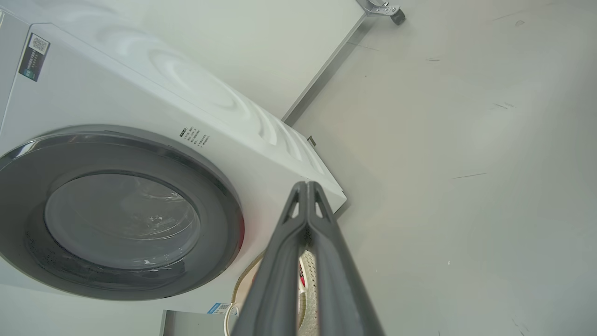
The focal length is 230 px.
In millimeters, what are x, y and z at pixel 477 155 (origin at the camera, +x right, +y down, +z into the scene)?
(355, -62, 442)

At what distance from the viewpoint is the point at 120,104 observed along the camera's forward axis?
35.1 cm

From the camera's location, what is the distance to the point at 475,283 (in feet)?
1.19

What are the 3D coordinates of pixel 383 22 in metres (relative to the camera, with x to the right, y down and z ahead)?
(0.341, -0.651, 0.891)

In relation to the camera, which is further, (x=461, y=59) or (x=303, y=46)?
(x=303, y=46)

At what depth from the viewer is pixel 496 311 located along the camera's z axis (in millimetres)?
327

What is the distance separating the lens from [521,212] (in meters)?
0.35

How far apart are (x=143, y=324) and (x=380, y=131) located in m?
1.34

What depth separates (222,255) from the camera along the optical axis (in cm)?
54.0

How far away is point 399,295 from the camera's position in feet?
1.46

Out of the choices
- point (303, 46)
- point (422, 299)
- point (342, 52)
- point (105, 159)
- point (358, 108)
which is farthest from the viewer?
point (342, 52)

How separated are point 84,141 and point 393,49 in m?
0.89

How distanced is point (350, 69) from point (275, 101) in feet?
1.12

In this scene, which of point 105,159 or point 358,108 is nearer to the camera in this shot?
point 105,159

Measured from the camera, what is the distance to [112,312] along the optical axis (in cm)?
101.3

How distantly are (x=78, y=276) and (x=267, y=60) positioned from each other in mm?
887

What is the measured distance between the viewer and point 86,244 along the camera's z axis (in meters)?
0.50

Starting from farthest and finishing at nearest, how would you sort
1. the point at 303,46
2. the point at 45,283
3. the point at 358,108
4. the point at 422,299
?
the point at 303,46, the point at 358,108, the point at 45,283, the point at 422,299

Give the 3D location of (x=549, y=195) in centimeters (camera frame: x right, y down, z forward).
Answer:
(38.9, 1.4, 33.5)

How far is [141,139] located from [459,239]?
57.1cm

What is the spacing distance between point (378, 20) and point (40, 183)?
1.16m

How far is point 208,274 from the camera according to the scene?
567 millimetres
